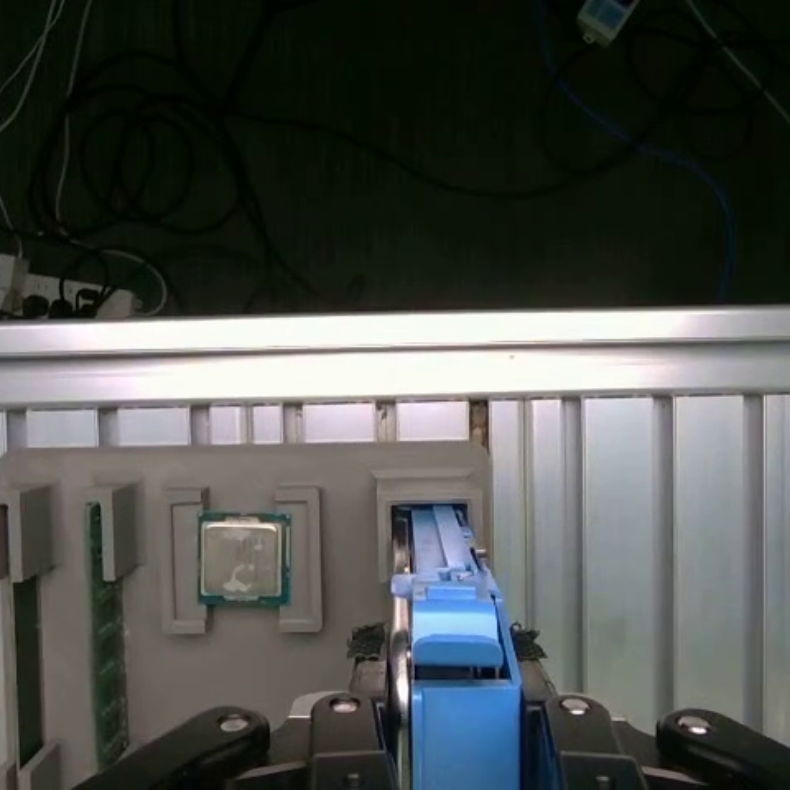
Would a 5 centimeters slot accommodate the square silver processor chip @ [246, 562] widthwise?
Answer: yep
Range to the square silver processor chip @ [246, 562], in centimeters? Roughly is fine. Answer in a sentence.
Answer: From where the picture was taken, the square silver processor chip @ [246, 562] is about 26 centimeters away.
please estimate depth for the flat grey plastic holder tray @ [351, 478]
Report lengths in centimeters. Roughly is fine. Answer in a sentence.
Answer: Seen from the camera, the flat grey plastic holder tray @ [351, 478] lies at a depth of 27 centimeters.
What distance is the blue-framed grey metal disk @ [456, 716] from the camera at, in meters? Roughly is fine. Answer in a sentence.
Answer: Relative to the camera, the blue-framed grey metal disk @ [456, 716] sits at a depth of 0.12 meters.
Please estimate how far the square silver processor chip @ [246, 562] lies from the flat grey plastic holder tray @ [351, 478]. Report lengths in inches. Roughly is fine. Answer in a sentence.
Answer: From the square silver processor chip @ [246, 562] to the flat grey plastic holder tray @ [351, 478] it is 2 inches.
